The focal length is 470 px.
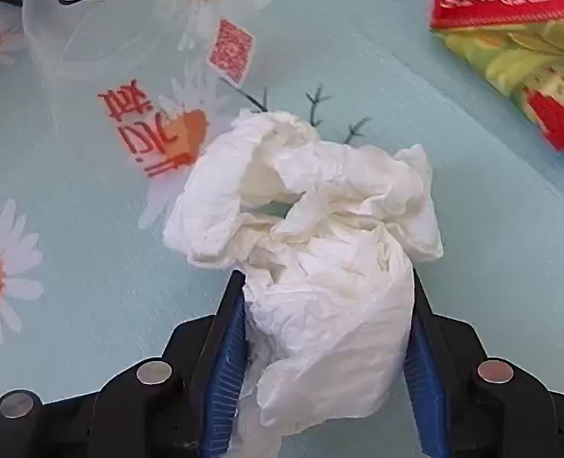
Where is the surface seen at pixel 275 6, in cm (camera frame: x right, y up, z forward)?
(-0.4, 9.0, 17.6)

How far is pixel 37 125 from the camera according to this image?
179 millimetres

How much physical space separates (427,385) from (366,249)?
0.032m

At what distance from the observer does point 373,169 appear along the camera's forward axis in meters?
0.103

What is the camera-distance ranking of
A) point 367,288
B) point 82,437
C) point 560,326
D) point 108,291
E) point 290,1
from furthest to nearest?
1. point 290,1
2. point 108,291
3. point 560,326
4. point 367,288
5. point 82,437

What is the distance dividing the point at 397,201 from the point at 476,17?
0.093 metres

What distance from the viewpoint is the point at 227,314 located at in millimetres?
97

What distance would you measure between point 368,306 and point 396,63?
10.0cm

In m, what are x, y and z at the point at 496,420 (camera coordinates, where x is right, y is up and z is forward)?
(0.035, -0.034, 0.069)

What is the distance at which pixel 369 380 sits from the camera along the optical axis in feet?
0.318

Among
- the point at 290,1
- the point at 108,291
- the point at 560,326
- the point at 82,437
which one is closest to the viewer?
the point at 82,437

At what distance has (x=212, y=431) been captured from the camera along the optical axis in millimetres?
74

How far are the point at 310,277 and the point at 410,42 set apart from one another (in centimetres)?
10.7

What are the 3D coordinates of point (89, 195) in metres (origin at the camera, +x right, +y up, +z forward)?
(-0.070, 0.011, 0.162)

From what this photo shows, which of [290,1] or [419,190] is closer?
[419,190]

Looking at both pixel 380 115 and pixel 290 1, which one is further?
pixel 290 1

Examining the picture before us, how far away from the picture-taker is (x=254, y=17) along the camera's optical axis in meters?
0.176

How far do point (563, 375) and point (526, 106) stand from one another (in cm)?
8.3

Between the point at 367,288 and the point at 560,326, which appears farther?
the point at 560,326

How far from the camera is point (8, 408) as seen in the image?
0.069 meters

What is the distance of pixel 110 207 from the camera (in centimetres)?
15.9

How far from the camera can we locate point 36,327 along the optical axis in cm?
14.9

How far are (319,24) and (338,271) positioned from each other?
11.1 cm
